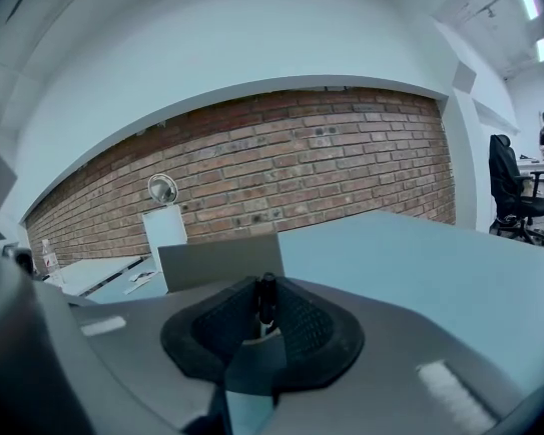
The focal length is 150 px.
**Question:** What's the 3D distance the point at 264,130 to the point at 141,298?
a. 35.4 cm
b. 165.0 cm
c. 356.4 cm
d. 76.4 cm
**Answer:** d.

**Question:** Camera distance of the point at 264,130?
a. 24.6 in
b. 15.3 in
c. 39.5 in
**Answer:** a.

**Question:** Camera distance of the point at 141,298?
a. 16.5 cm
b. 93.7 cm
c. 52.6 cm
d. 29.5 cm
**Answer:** d.

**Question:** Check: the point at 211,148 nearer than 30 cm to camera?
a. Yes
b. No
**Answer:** b.

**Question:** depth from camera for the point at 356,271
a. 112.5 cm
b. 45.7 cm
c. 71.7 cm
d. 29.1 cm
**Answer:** d.

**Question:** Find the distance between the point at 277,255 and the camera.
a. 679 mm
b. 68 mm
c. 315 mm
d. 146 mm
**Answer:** d.

